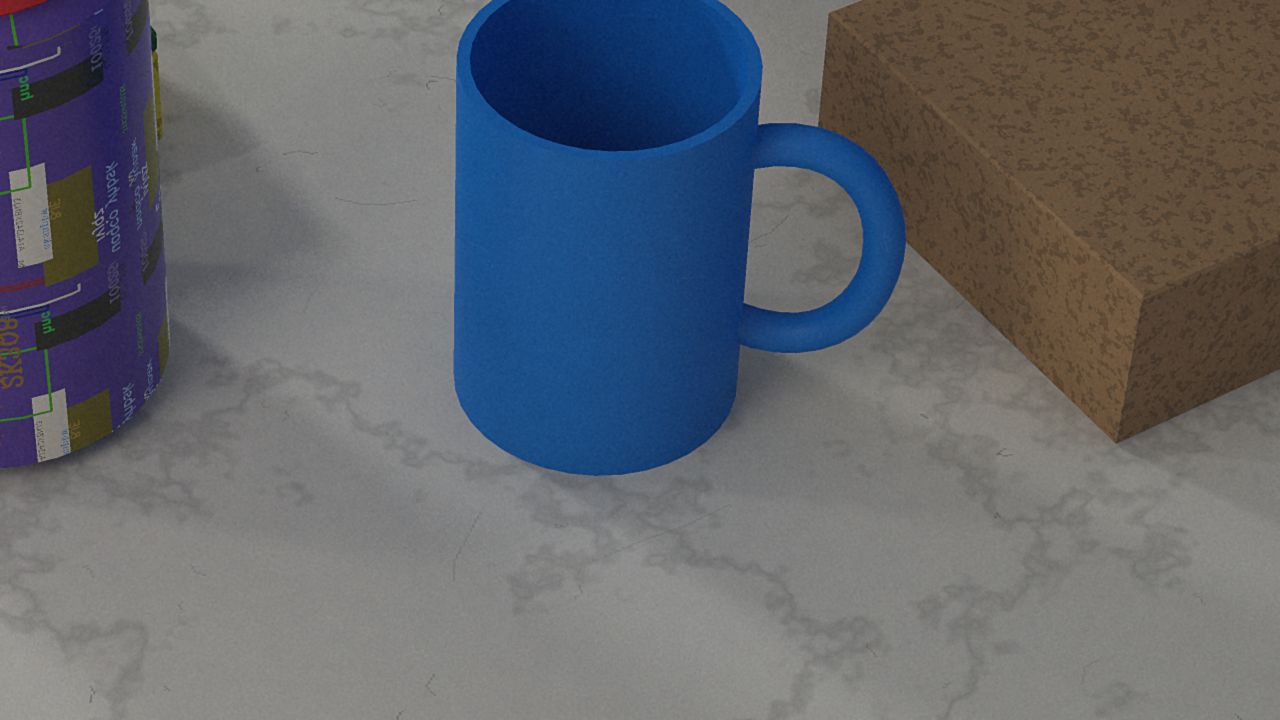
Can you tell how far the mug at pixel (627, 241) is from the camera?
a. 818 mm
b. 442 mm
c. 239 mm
a
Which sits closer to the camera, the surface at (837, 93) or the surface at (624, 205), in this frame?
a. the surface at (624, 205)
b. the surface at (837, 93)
a
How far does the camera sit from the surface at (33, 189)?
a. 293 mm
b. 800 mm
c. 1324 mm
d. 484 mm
b
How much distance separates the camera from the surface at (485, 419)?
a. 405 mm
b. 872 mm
b
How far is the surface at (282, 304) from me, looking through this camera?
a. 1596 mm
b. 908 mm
b
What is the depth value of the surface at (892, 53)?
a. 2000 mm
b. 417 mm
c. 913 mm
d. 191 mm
c
